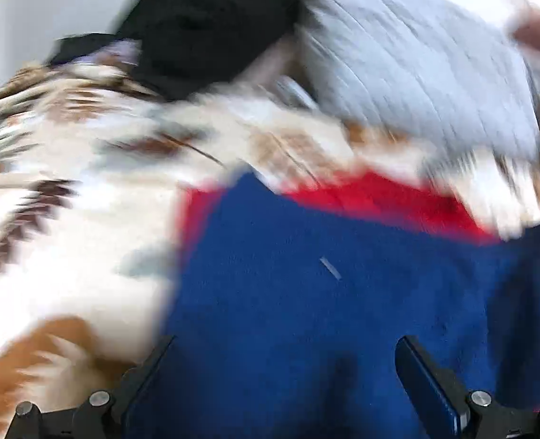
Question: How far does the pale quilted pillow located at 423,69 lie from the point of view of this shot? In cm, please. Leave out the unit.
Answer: 39

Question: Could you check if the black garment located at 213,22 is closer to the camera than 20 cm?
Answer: no

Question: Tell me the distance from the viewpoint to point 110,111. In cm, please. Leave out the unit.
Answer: 38

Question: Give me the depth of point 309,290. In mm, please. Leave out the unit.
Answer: 167

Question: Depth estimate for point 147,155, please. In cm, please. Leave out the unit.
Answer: 29

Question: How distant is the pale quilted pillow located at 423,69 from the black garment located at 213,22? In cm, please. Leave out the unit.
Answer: 36

